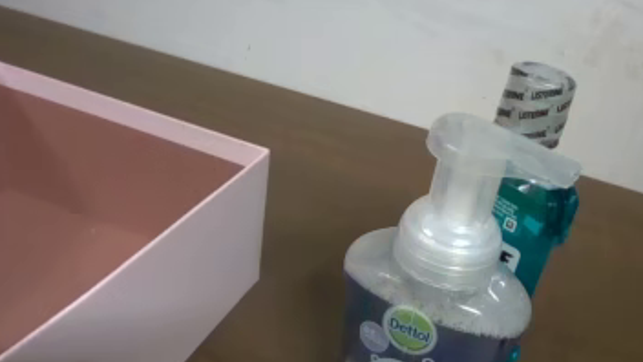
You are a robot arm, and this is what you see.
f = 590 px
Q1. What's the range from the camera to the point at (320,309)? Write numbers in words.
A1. thirty-seven centimetres

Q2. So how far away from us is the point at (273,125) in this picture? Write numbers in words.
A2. fifty-nine centimetres

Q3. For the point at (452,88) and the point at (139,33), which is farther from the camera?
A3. the point at (139,33)

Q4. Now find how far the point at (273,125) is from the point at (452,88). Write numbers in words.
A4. nineteen centimetres

